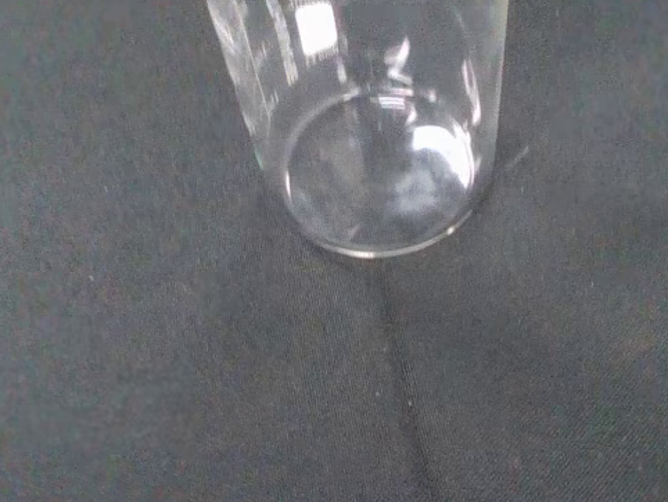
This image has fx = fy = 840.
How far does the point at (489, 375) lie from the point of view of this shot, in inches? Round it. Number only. 8
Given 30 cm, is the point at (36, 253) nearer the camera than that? yes
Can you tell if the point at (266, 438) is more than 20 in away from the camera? no
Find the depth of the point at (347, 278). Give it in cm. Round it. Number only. 23
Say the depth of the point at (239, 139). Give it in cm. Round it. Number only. 26
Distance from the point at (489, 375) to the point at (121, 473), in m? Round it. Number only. 0.09
